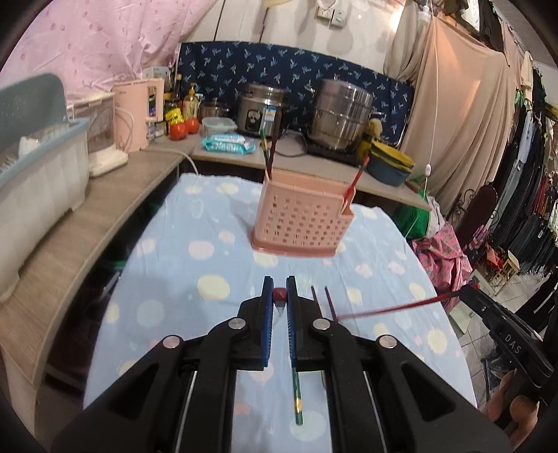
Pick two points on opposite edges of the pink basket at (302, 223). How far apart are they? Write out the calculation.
Physical size ≈ 16.1 cm
Edge pixels: (302, 256), (309, 175)
Size in the image = √((309 - 302)² + (256 - 175)²) = 81 px
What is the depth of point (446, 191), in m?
1.138
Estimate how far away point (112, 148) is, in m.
0.458
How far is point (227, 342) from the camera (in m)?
0.065
